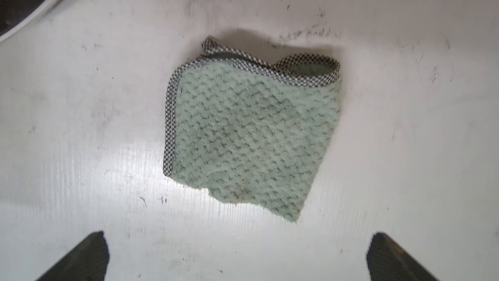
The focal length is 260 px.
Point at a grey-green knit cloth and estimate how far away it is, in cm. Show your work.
Position in the image: (250, 113)
Endpoints: (166, 99), (328, 144)
Apparent size = √((328 − 166)² + (144 − 99)²) = 168 px
Physical size ≈ 14.9 cm
Distance = focal length × physical size / apparent size = 260 × 14.9 / 168 = 23.1 cm
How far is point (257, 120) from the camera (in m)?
0.226
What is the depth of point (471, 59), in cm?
21.8
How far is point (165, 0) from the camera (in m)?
0.226
